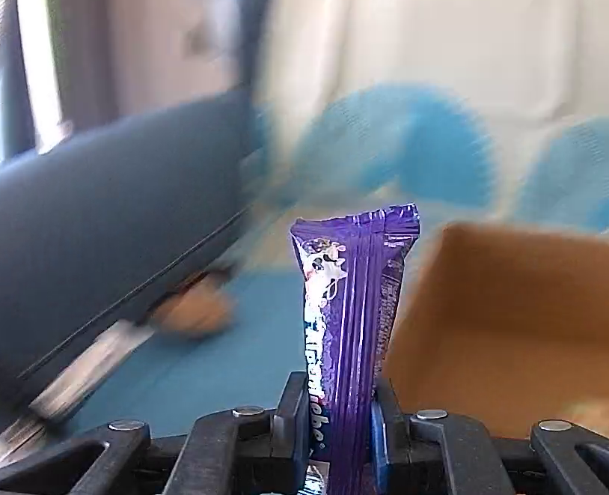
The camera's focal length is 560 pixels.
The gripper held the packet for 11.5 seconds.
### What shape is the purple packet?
Long and narrow

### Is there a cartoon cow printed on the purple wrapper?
Yes, a black-and-white cow is printed on it.

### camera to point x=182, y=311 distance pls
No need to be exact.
518 millimetres

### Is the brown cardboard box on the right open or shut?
Open

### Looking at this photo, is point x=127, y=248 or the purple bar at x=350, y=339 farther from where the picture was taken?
Point x=127, y=248

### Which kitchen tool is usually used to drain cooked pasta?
A colander

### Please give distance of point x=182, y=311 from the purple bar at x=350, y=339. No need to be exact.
425 millimetres

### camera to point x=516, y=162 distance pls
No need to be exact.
663 millimetres

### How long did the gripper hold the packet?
It held the packet for 11.5 seconds.

